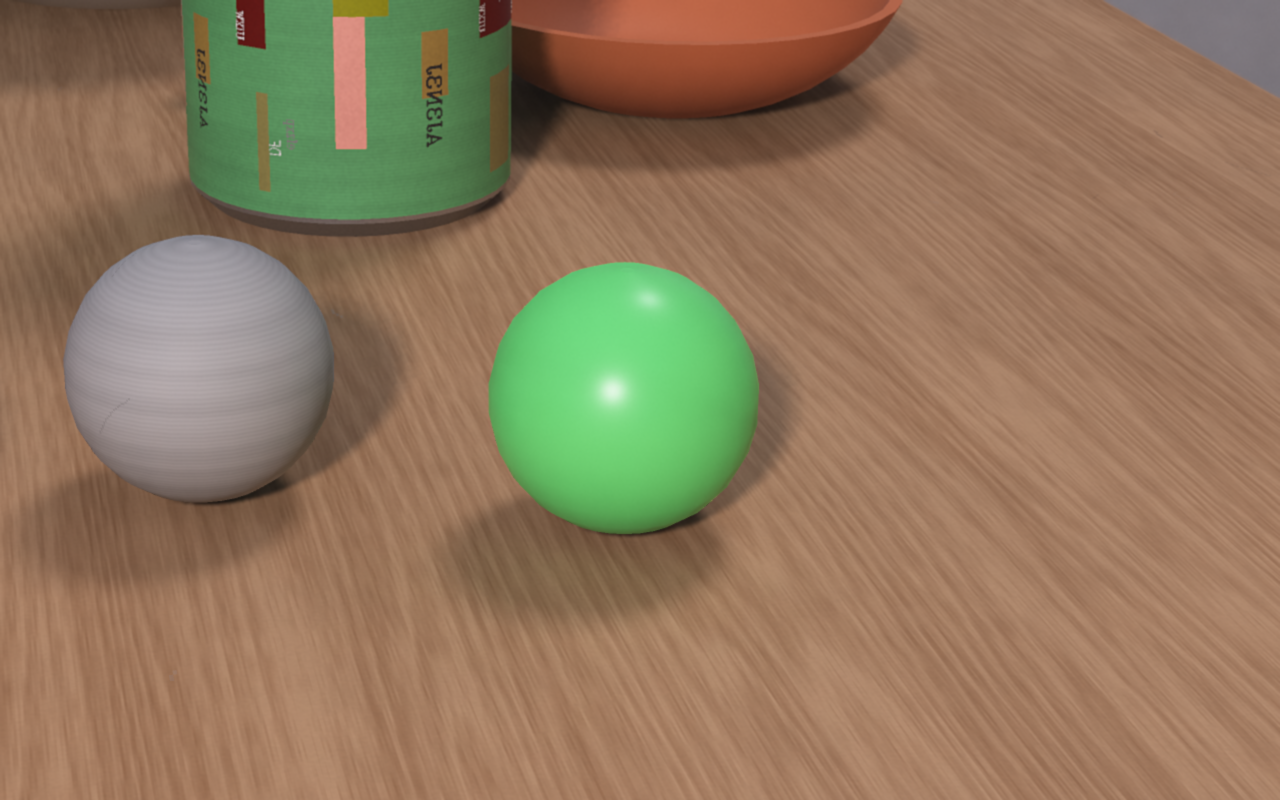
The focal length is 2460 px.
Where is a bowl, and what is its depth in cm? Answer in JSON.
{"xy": [689, 65], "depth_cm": 53.5}
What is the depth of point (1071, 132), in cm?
56.6
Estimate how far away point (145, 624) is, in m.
0.336
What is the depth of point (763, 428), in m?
0.403
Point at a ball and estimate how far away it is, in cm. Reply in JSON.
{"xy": [623, 398], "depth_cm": 34.2}
